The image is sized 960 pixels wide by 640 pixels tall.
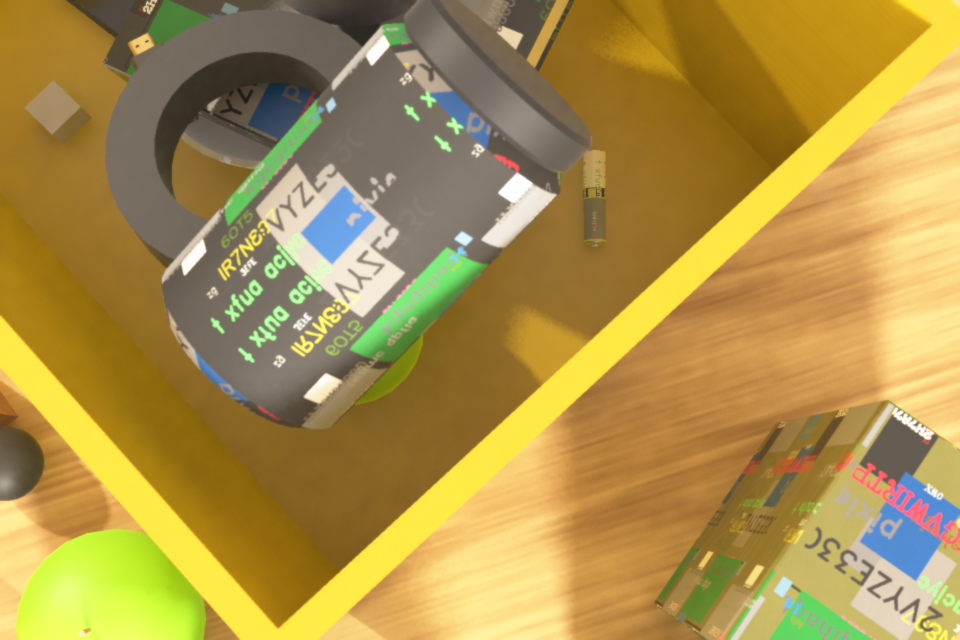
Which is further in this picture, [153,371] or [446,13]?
[153,371]

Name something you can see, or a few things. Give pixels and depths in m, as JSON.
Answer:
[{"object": "battery", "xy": [594, 198], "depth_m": 0.636}, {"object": "jar", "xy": [371, 216], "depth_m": 0.419}]

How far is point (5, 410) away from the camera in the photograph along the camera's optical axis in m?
0.623

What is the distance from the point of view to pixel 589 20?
0.657 metres

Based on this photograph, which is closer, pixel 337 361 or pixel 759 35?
pixel 337 361

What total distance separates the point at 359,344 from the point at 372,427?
0.199 m

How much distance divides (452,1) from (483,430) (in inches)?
9.68

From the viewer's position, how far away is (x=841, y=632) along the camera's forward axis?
1.488ft

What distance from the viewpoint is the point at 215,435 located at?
627mm

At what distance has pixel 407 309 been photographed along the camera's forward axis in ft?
1.436

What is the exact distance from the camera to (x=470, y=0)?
1.840ft

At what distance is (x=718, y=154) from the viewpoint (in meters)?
0.650

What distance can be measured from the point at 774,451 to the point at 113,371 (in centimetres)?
28.2

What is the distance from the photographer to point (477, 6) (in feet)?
1.836

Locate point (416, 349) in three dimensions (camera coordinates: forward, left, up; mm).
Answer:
(594, 28, -13)

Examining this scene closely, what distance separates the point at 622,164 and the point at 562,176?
1.16 inches

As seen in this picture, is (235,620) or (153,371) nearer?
(235,620)

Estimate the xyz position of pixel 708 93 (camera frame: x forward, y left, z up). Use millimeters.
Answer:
(643, -108, 108)
